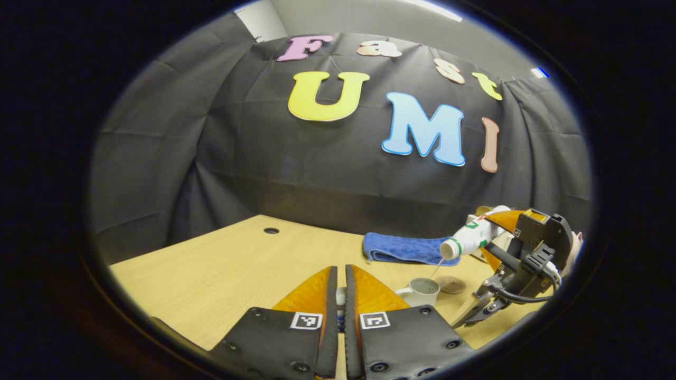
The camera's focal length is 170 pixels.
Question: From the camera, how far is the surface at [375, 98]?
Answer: 633 mm

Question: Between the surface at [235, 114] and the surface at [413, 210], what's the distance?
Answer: 969 mm

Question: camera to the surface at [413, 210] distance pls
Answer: 669 mm

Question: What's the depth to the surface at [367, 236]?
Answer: 619 mm

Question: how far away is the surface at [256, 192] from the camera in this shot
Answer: 705 mm

